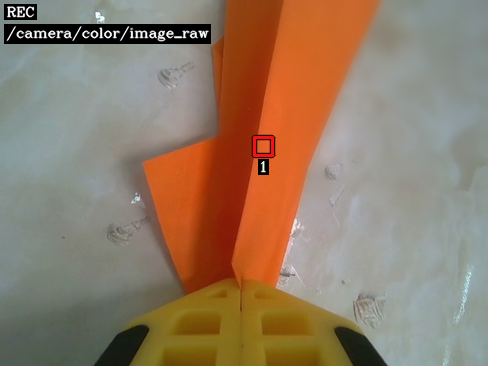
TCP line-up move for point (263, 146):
Right: 0.8cm, up: 3.7cm
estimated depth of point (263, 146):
11.0cm
